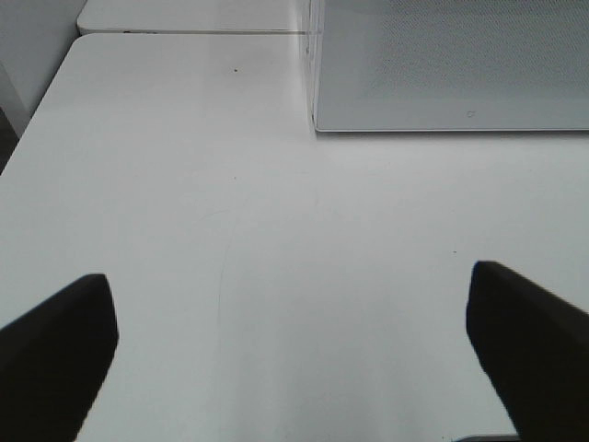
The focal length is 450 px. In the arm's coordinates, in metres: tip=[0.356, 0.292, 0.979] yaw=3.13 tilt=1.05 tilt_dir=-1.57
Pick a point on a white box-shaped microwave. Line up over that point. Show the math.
White box-shaped microwave: pixel (398, 64)
Spot straight below the gripper: below the picture
Error right in the picture ≈ 0.109 m
Error up in the picture ≈ 0.350 m
Picture right, in the arm's axes = (cos(yaw), sin(yaw)) = (cos(3.13), sin(3.13)) = (-1.000, 0.012)
Picture up, in the arm's axes = (-sin(yaw), cos(yaw)) = (-0.012, -1.000)
Move = error right × picture right + error up × picture up = 0.109 × (-1.000, 0.012) + 0.350 × (-0.012, -1.000) = (-0.113, -0.349) m
Goal = tip + move = (0.356, 0.292) + (-0.113, -0.349) = (0.243, -0.057) m
Length of the move = √((-0.113)² + (-0.349)²) = 0.367 m
Already lined up (within 0.02 m)? 0.367 ≥ 0.02, so no
